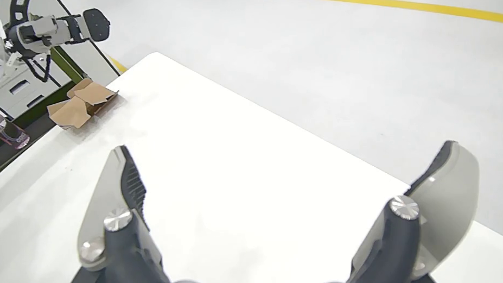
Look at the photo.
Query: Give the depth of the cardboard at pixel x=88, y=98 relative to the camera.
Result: 60.3cm
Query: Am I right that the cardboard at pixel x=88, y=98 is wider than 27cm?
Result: no
